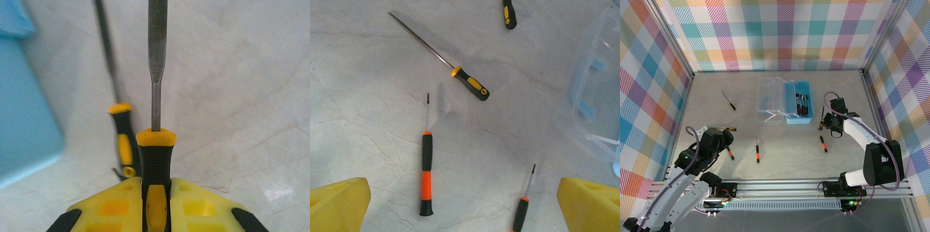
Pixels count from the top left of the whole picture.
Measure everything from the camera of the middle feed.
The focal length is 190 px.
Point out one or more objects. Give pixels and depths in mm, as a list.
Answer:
- orange driver [426, 174]: 219 mm
- long yellow driver [470, 84]: 259 mm

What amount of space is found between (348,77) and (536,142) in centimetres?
27.4

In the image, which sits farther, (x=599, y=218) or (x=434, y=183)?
(x=434, y=183)

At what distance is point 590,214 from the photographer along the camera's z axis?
2.79 inches

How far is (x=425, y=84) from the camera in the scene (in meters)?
0.248

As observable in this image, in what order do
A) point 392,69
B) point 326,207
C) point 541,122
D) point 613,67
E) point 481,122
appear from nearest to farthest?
point 326,207 < point 392,69 < point 481,122 < point 541,122 < point 613,67

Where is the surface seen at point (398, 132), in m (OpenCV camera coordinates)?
(-0.076, 0.019, 0.225)

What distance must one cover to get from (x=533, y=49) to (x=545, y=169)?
0.673ft

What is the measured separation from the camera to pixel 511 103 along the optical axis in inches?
11.57

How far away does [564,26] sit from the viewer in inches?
14.82

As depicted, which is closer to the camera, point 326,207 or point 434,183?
point 326,207

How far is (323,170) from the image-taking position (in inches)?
7.54

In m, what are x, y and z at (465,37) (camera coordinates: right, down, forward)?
(0.005, -0.119, 0.284)

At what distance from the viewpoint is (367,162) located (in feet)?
0.681

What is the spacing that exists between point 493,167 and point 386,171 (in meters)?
0.138

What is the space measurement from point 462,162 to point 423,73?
0.419ft

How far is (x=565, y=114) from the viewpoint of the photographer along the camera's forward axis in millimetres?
332

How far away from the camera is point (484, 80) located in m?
0.283
